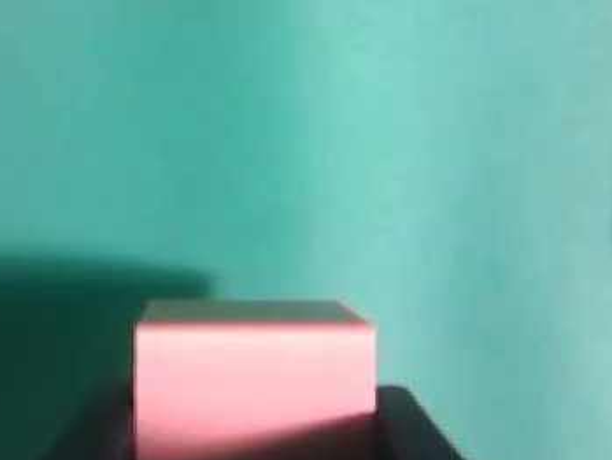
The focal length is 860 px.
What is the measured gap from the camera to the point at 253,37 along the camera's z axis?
16.5 centimetres

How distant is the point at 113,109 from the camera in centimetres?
16.6

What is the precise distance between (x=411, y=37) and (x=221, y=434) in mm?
88

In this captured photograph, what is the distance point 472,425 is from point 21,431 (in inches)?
3.43

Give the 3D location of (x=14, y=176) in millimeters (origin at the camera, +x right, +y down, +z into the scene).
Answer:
(-58, -11, 168)

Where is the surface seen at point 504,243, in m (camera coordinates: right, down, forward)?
(0.037, 0.002, 0.163)

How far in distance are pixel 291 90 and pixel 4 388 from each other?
0.269 feet

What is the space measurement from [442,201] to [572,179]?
24 mm

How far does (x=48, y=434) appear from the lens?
169 mm

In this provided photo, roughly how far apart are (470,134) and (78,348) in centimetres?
8.6

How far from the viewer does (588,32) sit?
161mm

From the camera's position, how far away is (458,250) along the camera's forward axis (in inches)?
6.43

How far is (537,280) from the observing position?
0.163 meters

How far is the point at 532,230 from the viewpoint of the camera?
16.3 centimetres

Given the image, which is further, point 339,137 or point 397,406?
point 339,137

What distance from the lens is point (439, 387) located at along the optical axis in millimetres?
165

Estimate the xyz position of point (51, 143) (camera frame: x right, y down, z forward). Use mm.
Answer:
(-50, -17, 167)

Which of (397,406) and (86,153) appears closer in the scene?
(397,406)

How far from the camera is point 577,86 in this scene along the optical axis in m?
0.162

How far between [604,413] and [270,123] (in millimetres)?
82

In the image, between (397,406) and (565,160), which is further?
(565,160)
